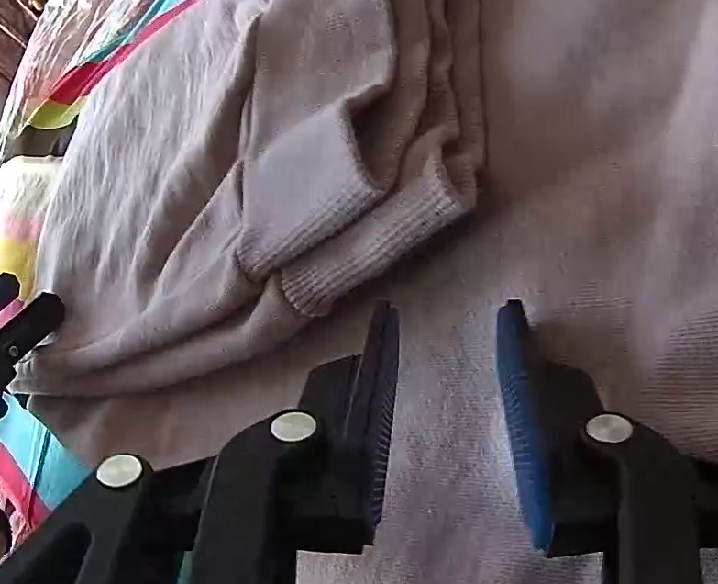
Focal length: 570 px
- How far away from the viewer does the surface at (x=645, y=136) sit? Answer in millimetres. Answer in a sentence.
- In this image, the depth of the surface at (x=645, y=136) is roughly 118 millimeters.
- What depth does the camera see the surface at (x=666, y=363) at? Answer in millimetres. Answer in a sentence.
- Looking through the camera, the surface at (x=666, y=363) is about 101 millimeters away.
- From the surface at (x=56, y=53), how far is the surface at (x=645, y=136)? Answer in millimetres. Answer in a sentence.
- The distance separating the surface at (x=56, y=53) and the surface at (x=645, y=136) is roughly 1675 millimeters.
